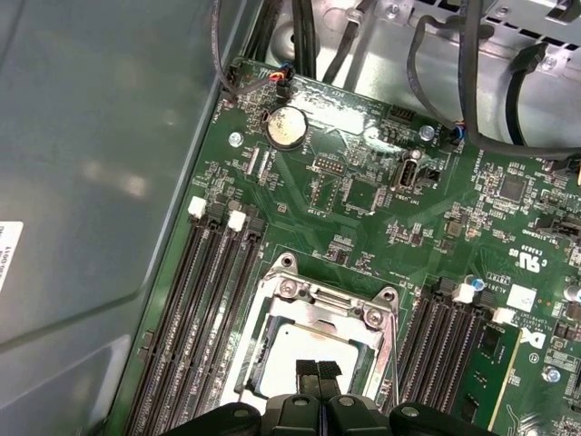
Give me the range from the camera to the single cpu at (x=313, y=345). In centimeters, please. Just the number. 17.9
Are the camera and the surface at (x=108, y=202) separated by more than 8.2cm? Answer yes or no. Yes.
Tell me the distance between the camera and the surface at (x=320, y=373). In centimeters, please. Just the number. 13.0
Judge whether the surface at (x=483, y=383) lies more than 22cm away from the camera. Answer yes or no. No.
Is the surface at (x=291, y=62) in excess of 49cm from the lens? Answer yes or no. No.
